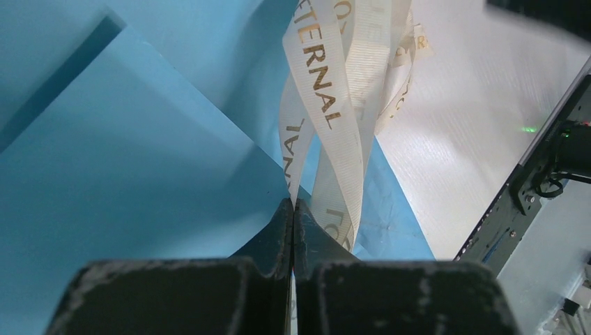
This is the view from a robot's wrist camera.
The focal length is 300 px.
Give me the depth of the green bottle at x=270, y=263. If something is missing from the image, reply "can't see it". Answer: can't see it
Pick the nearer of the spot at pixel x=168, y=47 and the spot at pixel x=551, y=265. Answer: The spot at pixel x=168, y=47.
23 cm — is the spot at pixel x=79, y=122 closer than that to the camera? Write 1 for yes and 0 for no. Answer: 1
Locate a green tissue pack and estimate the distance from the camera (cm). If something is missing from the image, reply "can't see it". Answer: can't see it
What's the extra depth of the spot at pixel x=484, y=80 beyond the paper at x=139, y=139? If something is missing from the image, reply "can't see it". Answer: About 17.0 cm.
